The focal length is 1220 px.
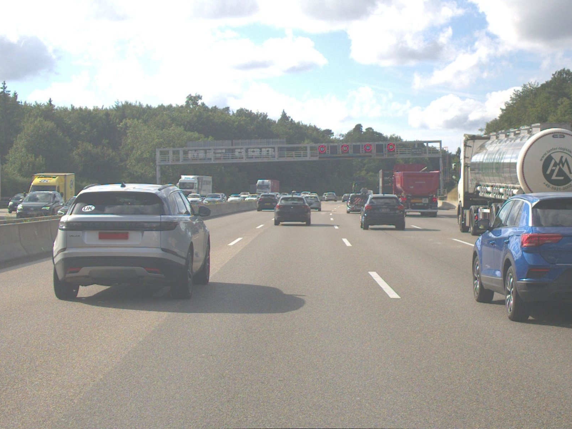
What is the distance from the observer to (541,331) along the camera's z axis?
1300 cm

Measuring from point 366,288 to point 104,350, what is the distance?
8344 mm

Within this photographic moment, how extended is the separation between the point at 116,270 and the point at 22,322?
4.37 feet

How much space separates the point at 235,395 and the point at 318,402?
2.36ft

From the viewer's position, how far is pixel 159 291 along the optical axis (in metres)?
15.8

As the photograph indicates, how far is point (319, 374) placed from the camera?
10447 mm

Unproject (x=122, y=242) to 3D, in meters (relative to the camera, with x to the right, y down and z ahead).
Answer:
(-2.00, 0.34, 15.03)

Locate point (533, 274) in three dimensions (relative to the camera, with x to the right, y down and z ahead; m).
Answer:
(2.77, 0.66, 13.65)

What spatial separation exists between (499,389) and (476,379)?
58 cm

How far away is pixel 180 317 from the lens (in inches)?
592

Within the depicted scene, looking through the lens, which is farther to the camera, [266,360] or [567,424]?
[266,360]

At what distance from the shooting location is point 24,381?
33.0ft

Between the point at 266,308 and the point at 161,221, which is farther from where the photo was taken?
the point at 266,308

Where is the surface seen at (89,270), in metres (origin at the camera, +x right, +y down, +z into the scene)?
(-2.42, 0.69, 15.15)

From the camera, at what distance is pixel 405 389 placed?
9.64 m

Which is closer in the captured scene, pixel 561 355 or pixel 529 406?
pixel 529 406

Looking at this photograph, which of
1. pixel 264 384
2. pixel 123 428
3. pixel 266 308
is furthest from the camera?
pixel 266 308

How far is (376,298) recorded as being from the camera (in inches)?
703

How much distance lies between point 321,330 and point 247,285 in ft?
21.2

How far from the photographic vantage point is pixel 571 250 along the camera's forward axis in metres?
12.7

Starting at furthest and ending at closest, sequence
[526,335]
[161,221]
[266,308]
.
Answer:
[266,308], [161,221], [526,335]

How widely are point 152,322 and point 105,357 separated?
3059 mm

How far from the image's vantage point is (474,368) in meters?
10.7
